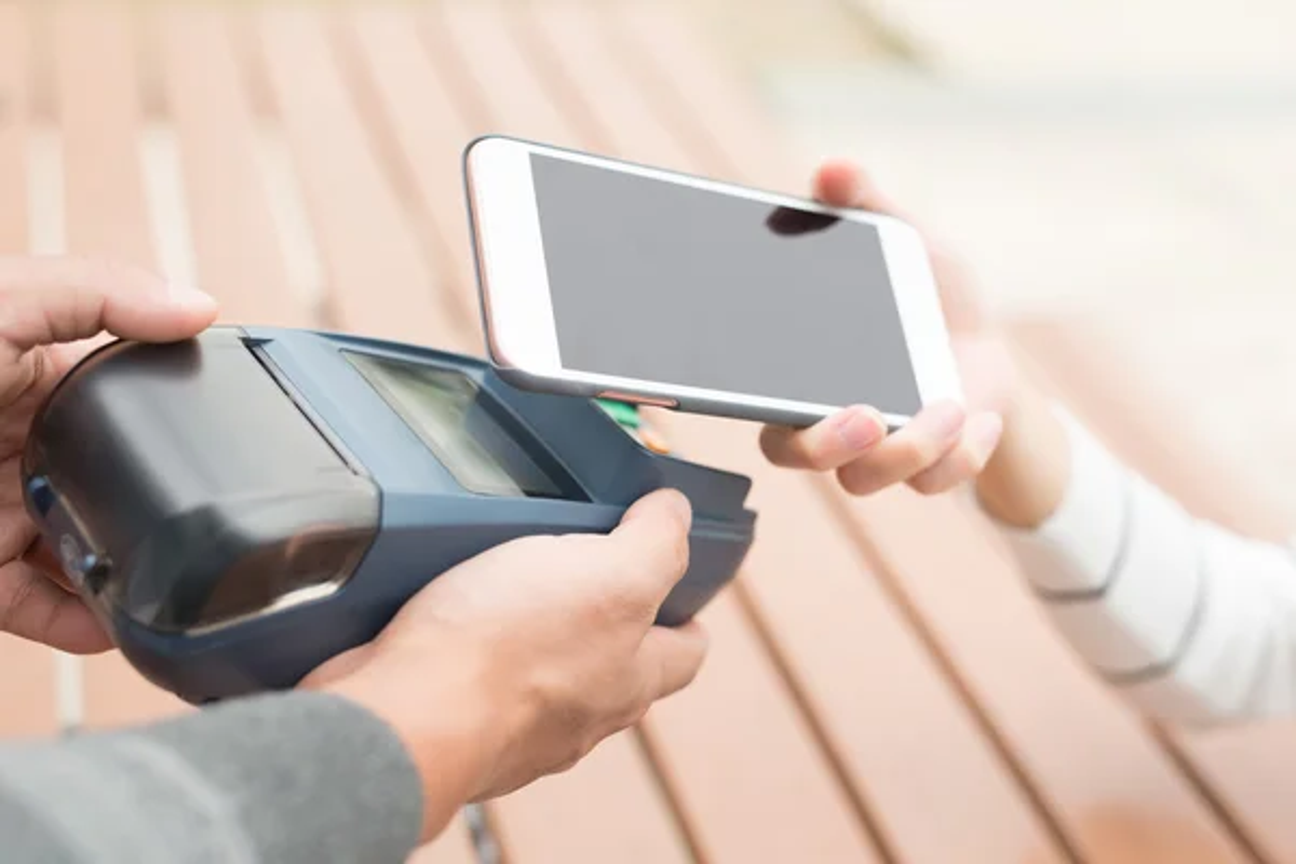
[request] Given the spot at pixel 495,573 and the white smartphone located at 698,292, return the one farther from the camera.
[reply] The white smartphone located at 698,292
[request] Along the viewing direction, how far away is the spot at pixel 277,469? Measure in mm. No need to be exact. Say it as you would aloud.
[reply] Four hundred seventy-one millimetres
[request] Compute the norm of the vector from the white smartphone located at 698,292 to the spot at pixel 495,573. Measure in mm. No need to be exact. Say it as you would aloud.
[reply] One hundred twenty-nine millimetres
[request] What's the camera's distance to the spot at pixel 1273,586? Measure in mm. No need to be exact. Say it as you would aloud.
[reply] Six hundred eighty-two millimetres
[request] camera to the spot at pixel 379,450 distance pls
Measure in mm. No need to be exact. Say it as you would aloud.
[reply] Four hundred ninety-six millimetres
[request] If I drew a straight line from the spot at pixel 1273,586 to the spot at pixel 379,450, how long would it be? Measure in mm. No need to be exact. Say it as you would aloud.
[reply] Three hundred twenty-nine millimetres
